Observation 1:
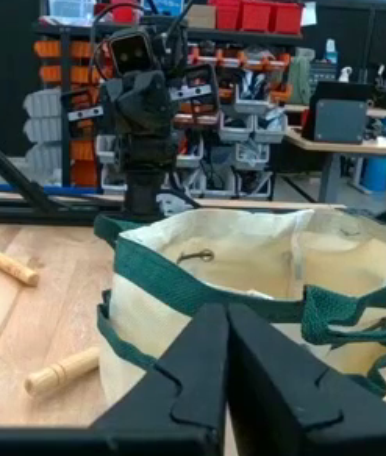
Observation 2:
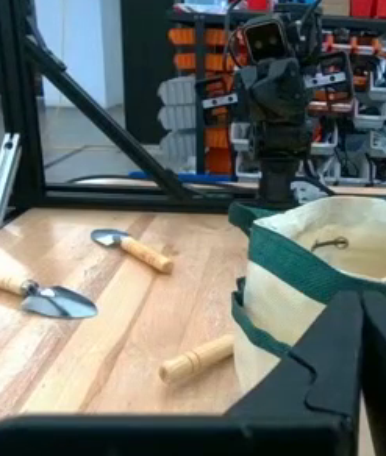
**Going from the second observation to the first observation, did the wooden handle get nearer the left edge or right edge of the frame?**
Left edge.

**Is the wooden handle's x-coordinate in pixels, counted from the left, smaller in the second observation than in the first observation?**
No.

